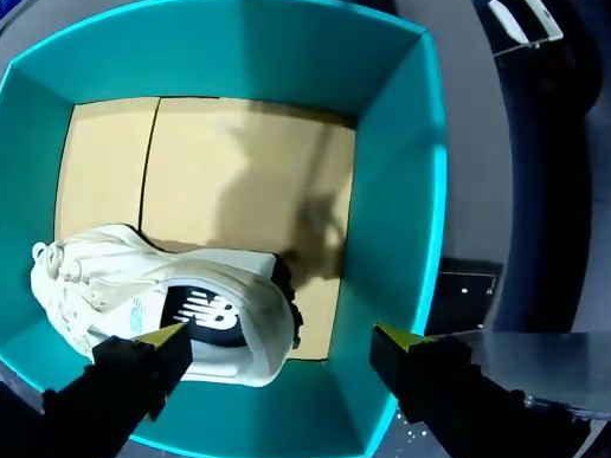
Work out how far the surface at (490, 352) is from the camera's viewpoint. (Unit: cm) ~30 cm.
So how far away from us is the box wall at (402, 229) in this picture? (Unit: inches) ~6 in.
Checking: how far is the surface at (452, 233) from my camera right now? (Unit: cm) ~28 cm.
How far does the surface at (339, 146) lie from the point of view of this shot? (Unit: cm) ~25 cm.
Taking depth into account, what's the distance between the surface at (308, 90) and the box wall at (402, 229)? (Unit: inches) ~6 in.
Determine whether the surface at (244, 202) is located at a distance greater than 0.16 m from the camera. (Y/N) Y.
